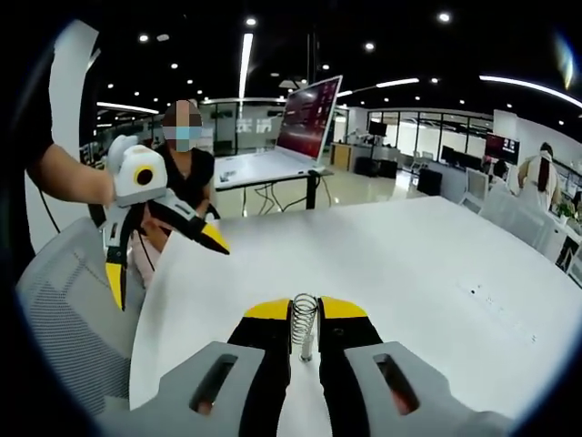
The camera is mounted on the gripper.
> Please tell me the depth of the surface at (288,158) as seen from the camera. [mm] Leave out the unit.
568
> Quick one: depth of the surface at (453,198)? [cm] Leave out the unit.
333.2
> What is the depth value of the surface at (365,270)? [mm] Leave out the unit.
347
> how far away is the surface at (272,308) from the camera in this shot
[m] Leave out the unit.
0.094
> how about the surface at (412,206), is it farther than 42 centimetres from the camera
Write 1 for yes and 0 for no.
1
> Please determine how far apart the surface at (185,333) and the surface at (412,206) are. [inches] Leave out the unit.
32.6
